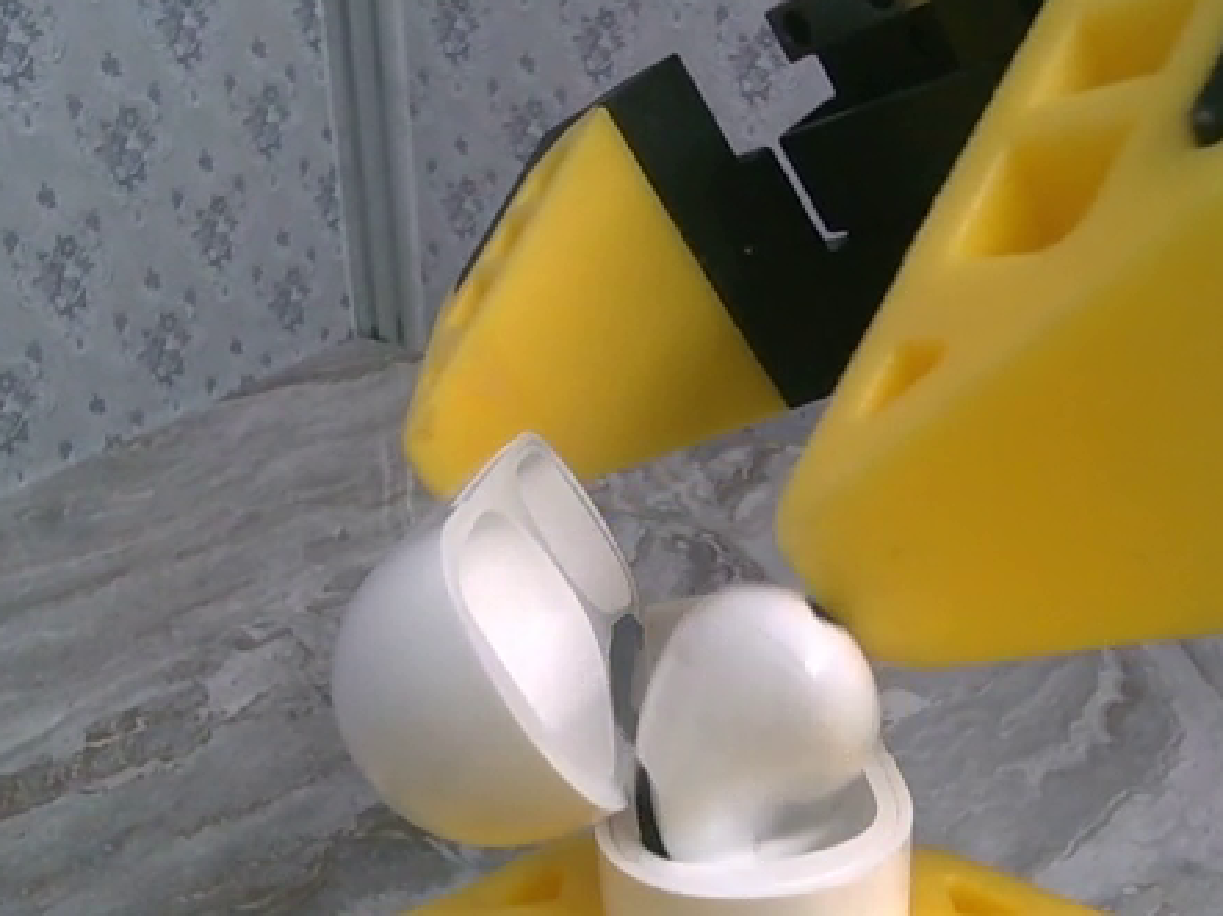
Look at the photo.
<question>In the camera image, which one lacks the other on its left side: the earbud seen at (762,712) or the lid?</question>
<answer>the lid</answer>
<question>After rotating the image 360 degrees, is the lid on the left or right of the earbud seen at (762,712)?</question>
<answer>left</answer>
